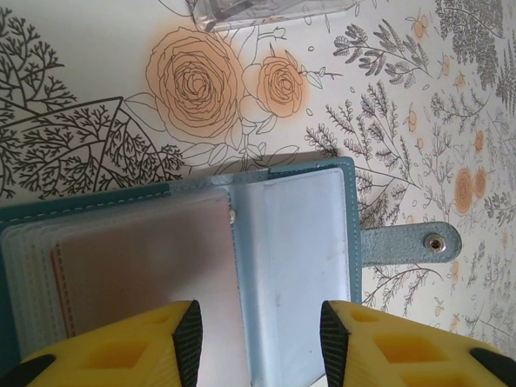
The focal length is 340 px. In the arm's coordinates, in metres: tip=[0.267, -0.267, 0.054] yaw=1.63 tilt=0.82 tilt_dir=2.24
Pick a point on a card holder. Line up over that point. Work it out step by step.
Card holder: pixel (297, 235)
Going straight down, the gripper lands at: (212, 294)
Offset right in the image ≈ 0.045 m
Offset up in the image ≈ 0.014 m
Image right, in the arm's axes = (cos(yaw), sin(yaw)) = (cos(1.63), sin(1.63)) = (-0.059, 0.998)
Image up, in the arm's axes = (-sin(yaw), cos(yaw)) = (-0.998, -0.059)
Move = offset right × image right + offset up × image up = 0.045 × (-0.059, 0.998) + 0.014 × (-0.998, -0.059) = (-0.017, 0.044) m
Goal = tip + move = (0.267, -0.267) + (-0.017, 0.044) = (0.250, -0.223) m
Distance to move = √((-0.017)² + 0.044²) = 0.047 m
Lined up to begin with (within 0.02 m)? 0.047 ≥ 0.02, so no
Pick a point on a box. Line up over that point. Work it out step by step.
Box: pixel (261, 0)
Going straight down, the gripper lands at: (212, 294)
Offset right in the image ≈ 0.028 m
Offset up in the image ≈ 0.109 m
Image right, in the arm's axes = (cos(yaw), sin(yaw)) = (cos(1.63), sin(1.63)) = (-0.059, 0.998)
Image up, in the arm's axes = (-sin(yaw), cos(yaw)) = (-0.998, -0.059)
Move = offset right × image right + offset up × image up = 0.028 × (-0.059, 0.998) + 0.109 × (-0.998, -0.059) = (-0.110, 0.022) m
Goal = tip + move = (0.267, -0.267) + (-0.110, 0.022) = (0.157, -0.245) m
Distance to move = √((-0.110)² + 0.022²) = 0.112 m
Lined up to begin with (within 0.02 m)? 0.112 ≥ 0.02, so no
